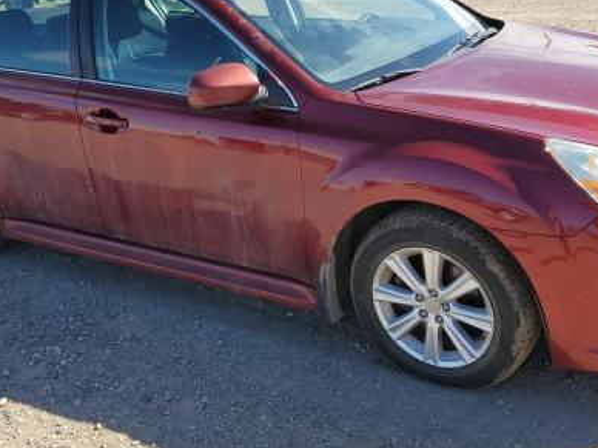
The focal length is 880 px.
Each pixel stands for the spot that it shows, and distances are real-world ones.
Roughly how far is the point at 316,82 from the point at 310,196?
47cm

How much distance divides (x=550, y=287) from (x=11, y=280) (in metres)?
3.11

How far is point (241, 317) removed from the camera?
4249 mm

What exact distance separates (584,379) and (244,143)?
1660 mm

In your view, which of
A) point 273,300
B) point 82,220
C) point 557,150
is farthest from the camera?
point 82,220

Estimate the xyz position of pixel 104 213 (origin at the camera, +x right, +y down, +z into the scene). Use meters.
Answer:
(-0.96, -0.05, 4.37)

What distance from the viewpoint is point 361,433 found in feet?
10.9

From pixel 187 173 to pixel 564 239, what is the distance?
5.59ft

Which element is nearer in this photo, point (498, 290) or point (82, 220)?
point (498, 290)

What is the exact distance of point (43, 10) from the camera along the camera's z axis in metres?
4.51

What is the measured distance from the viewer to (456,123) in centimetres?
320

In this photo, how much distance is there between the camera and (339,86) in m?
3.57

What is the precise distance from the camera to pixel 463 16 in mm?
4502

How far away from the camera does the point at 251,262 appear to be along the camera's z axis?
386cm

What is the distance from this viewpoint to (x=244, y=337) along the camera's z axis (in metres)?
4.06

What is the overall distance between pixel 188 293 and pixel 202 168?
37.6 inches

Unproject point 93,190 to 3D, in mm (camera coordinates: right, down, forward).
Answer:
(-1012, -168, 4339)

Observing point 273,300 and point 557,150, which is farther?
point 273,300

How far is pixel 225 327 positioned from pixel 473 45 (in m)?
1.78

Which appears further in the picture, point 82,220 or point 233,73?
point 82,220

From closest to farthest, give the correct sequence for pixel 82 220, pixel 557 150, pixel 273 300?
pixel 557 150 < pixel 273 300 < pixel 82 220

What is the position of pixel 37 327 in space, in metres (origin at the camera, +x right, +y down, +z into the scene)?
(-1.29, 0.51, 4.39)

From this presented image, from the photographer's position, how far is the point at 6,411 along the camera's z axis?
3.72 meters
